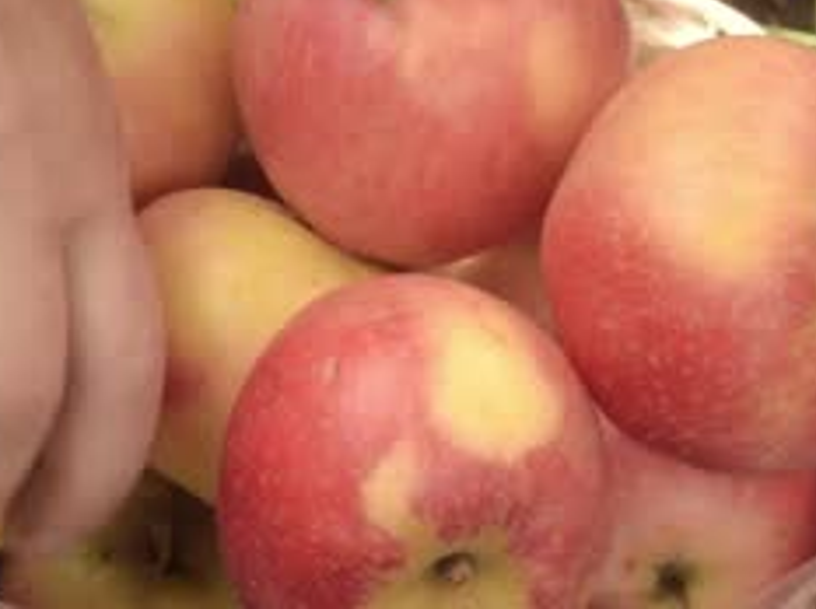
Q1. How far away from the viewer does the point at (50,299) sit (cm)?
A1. 54.0 centimeters.

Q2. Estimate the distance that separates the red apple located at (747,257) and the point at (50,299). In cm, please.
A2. 12.2 centimeters.

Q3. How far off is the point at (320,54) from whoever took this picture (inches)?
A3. 24.0 inches.

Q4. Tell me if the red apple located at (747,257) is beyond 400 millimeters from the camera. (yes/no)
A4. Yes.

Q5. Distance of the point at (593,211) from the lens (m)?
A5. 0.590 meters.

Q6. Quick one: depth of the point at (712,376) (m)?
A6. 0.579 meters.

